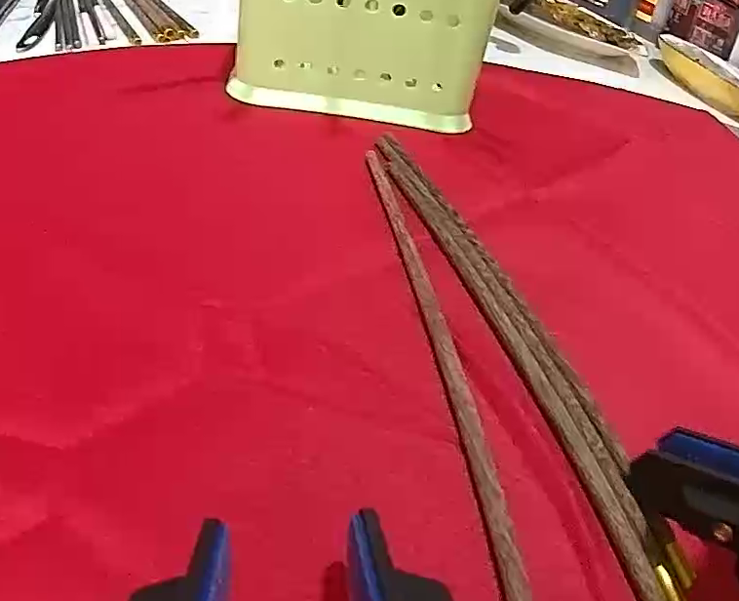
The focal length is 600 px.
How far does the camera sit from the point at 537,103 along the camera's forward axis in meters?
0.410

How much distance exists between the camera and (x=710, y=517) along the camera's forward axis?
0.439ft

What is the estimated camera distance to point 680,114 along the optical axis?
1.680ft

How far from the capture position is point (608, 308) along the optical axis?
0.244m

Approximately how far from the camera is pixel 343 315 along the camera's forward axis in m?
0.206

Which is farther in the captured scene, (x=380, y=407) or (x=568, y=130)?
(x=568, y=130)

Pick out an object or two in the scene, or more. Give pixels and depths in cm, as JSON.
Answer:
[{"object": "yellow bowl", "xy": [717, 76], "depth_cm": 58.4}]

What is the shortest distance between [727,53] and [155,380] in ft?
3.046

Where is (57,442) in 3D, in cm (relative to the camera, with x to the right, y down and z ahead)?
(-8.6, 3.8, 14.6)

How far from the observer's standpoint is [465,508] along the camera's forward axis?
15.9 cm

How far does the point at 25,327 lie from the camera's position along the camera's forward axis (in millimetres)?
173

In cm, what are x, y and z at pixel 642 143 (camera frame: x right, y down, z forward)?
(20.6, -12.2, 41.0)

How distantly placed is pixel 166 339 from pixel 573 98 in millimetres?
392

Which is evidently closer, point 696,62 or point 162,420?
point 162,420

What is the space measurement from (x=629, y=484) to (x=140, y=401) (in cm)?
15.1

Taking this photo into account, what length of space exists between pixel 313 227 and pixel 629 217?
184mm

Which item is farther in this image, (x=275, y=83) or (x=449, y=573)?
(x=275, y=83)

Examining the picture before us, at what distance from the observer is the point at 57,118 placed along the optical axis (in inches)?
10.94
